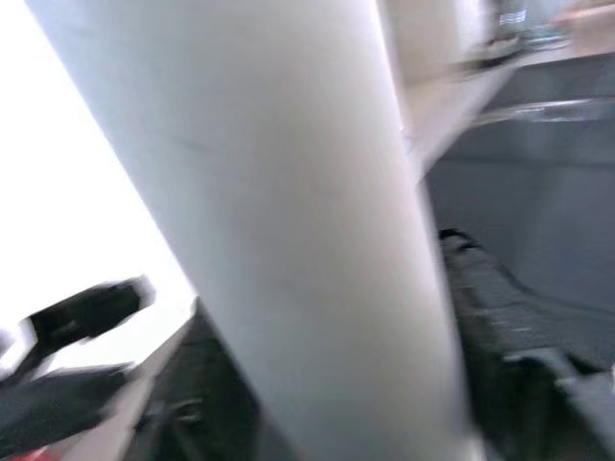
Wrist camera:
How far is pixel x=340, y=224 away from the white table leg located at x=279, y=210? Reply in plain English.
That's roughly 0.8 centimetres.
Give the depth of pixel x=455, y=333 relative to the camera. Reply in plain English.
It's roughly 6.3 centimetres from the lens.
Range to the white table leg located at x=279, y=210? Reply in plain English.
It's about 5.2 centimetres away.
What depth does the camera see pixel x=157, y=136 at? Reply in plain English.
Roughly 5.1 centimetres.
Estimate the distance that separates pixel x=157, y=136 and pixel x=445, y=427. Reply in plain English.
Just about 6.2 centimetres.
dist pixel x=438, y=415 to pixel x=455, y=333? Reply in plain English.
Looks like 1.3 centimetres.
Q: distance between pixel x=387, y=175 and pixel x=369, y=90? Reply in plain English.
1.0 centimetres or so.
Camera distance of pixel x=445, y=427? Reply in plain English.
I'd estimate 6.2 centimetres.
